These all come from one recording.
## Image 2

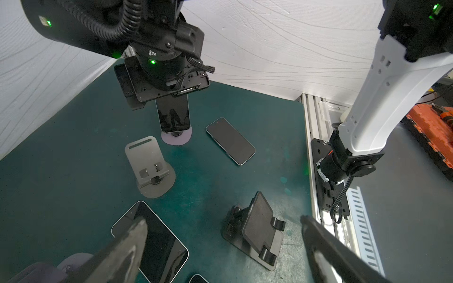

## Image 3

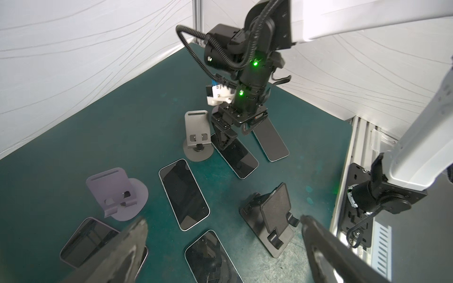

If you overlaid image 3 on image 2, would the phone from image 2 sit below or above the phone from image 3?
above
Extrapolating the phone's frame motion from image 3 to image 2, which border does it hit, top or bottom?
top
